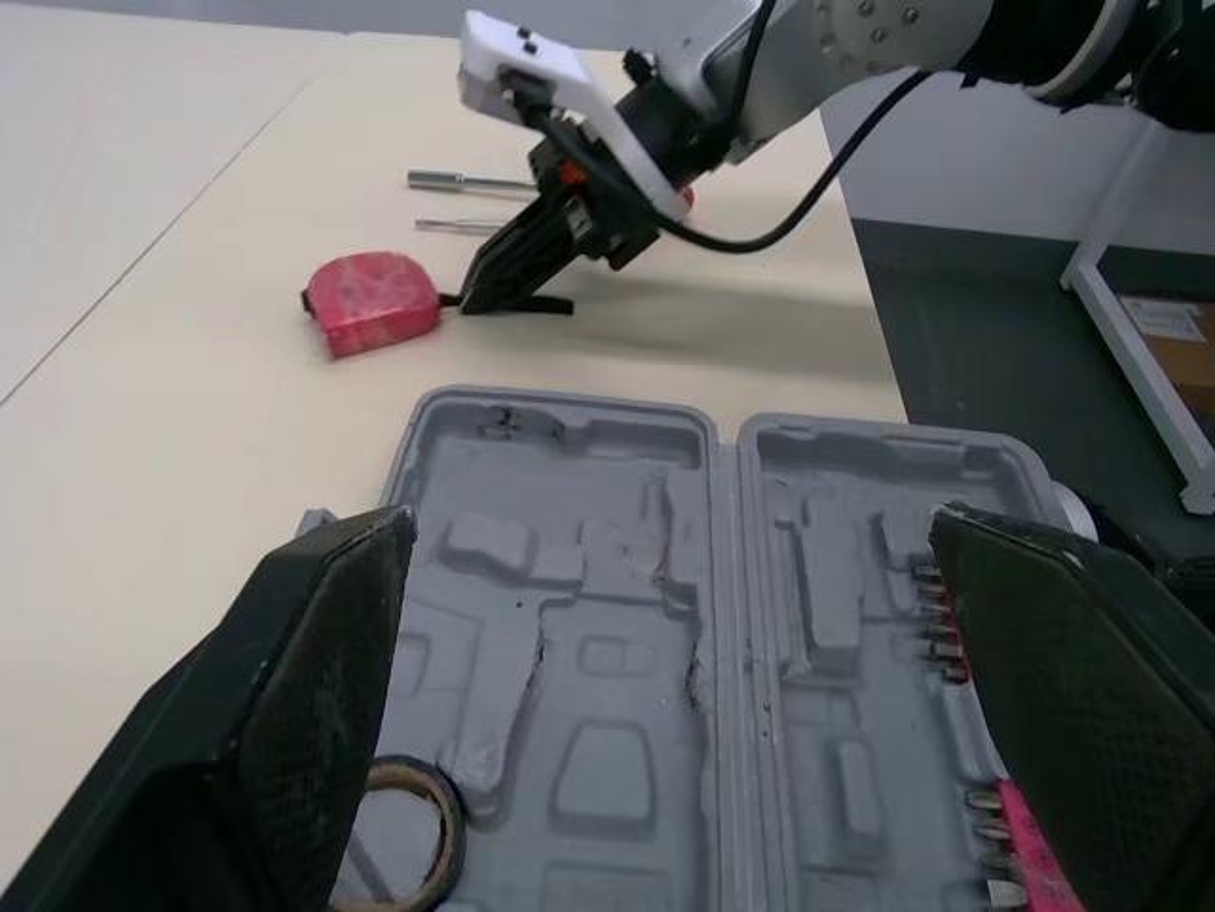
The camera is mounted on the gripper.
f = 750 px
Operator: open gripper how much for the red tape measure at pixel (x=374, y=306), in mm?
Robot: Around 57 mm, I'd say.
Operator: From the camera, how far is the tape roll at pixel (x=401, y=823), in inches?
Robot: Roughly 7.8 in.
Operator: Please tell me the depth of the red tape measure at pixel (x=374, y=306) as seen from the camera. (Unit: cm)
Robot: It's about 33.6 cm away.
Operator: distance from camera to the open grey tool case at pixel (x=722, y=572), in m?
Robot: Approximately 0.248 m.
